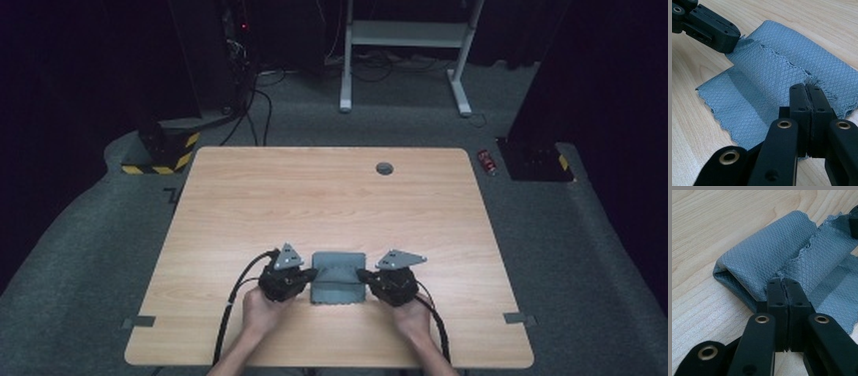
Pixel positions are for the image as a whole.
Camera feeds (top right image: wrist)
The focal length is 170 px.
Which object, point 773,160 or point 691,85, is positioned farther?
point 691,85

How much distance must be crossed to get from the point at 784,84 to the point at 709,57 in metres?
0.14

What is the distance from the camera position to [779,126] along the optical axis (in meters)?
0.07

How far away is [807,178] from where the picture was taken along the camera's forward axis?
112mm

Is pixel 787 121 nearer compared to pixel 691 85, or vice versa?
pixel 787 121

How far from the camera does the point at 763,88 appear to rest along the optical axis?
12.2cm

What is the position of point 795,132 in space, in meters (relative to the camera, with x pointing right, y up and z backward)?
(0.012, -0.015, -0.063)

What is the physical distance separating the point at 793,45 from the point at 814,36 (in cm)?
5.3

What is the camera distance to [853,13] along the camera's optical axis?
209mm

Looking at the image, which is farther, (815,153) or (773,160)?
(815,153)

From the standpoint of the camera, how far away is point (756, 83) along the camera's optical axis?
0.13 metres

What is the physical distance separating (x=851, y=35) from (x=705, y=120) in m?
0.18

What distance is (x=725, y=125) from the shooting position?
0.492 ft

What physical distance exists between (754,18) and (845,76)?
174 mm

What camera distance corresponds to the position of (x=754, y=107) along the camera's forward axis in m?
0.15

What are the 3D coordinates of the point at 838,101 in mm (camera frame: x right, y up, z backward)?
(55, -7, -119)

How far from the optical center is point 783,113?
0.08 metres

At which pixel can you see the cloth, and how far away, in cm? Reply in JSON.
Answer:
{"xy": [766, 73], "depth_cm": 12.1}
